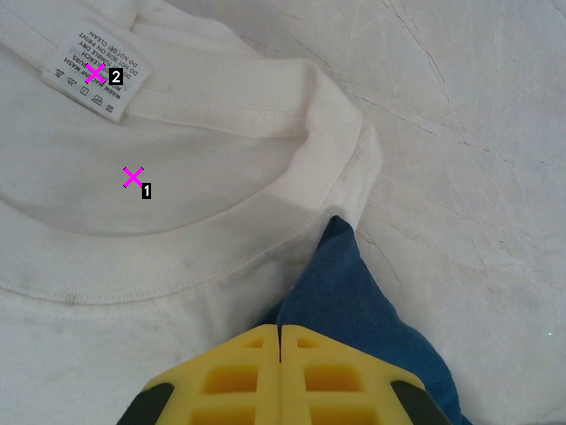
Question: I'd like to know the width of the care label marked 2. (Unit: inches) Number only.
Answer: 1.1

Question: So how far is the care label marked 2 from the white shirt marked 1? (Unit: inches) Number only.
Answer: 1.4

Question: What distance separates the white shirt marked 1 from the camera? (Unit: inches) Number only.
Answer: 4.6

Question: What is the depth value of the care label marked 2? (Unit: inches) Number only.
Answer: 4.5

